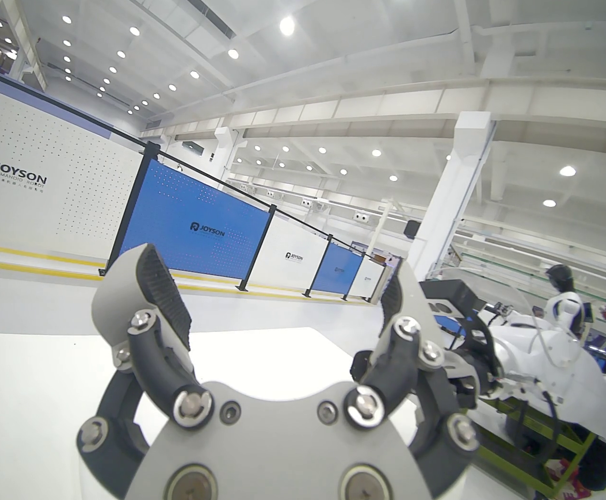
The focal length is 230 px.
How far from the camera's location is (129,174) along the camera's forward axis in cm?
160.5

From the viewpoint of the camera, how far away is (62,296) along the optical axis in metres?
1.20

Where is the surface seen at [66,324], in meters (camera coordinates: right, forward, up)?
(-1.254, 1.052, -0.396)

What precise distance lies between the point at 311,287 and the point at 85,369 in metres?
3.65

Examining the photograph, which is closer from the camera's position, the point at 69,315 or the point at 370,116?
the point at 69,315

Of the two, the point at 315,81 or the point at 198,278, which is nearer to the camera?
the point at 198,278

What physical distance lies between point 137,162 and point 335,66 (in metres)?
8.15

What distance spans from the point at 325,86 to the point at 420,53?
3.01 m

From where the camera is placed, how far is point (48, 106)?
116.0cm

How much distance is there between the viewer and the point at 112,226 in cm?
163.8

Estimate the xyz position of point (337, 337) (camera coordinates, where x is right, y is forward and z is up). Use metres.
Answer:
(0.395, 2.635, -1.010)

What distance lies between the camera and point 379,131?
712.1 centimetres

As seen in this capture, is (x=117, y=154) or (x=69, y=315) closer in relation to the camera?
(x=69, y=315)

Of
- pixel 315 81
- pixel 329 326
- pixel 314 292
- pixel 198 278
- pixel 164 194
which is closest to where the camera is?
pixel 164 194

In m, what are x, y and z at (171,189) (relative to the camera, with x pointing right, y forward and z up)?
(-1.122, 1.858, 0.519)

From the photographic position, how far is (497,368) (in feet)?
0.89

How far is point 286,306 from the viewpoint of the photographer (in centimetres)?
285.1

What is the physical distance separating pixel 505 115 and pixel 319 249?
5467mm

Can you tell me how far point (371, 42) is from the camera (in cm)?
635.8

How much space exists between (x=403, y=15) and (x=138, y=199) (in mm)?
7532

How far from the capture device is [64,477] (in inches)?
7.21

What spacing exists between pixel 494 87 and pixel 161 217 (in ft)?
24.97

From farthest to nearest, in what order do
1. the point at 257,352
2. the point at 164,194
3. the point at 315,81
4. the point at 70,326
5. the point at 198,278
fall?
the point at 315,81
the point at 198,278
the point at 164,194
the point at 70,326
the point at 257,352
